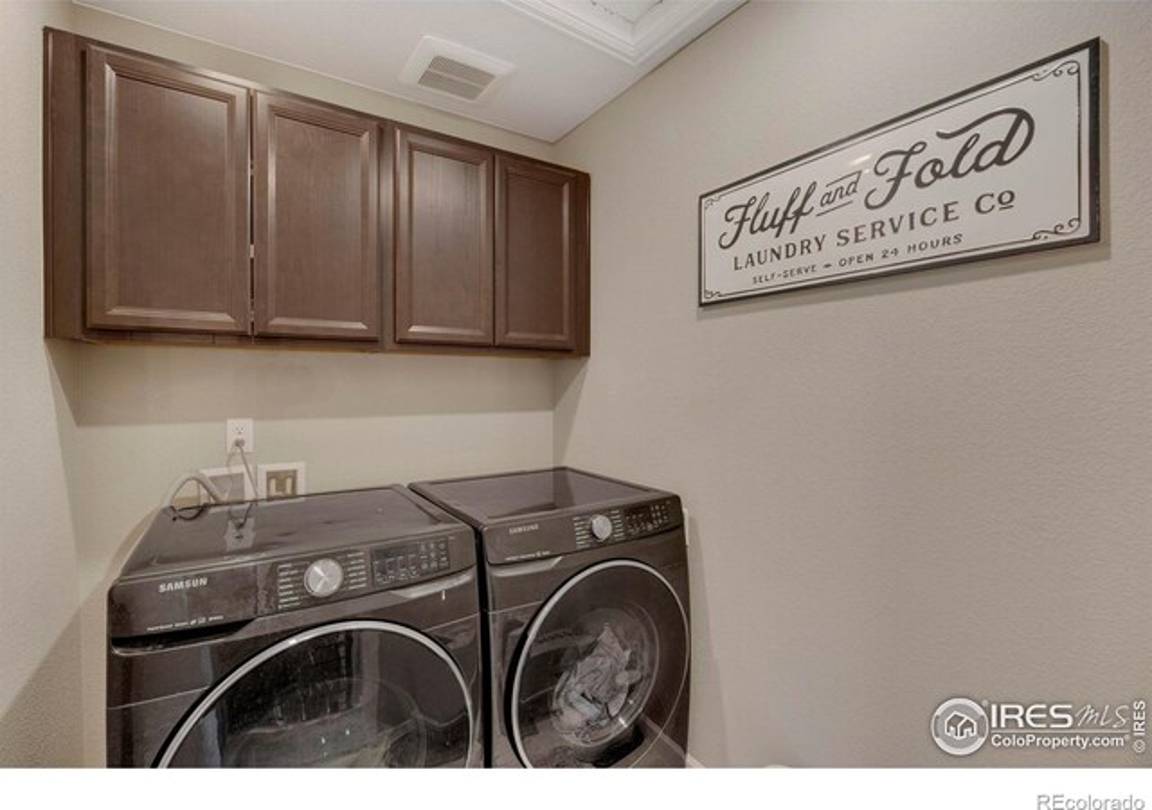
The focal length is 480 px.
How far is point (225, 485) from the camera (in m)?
1.562
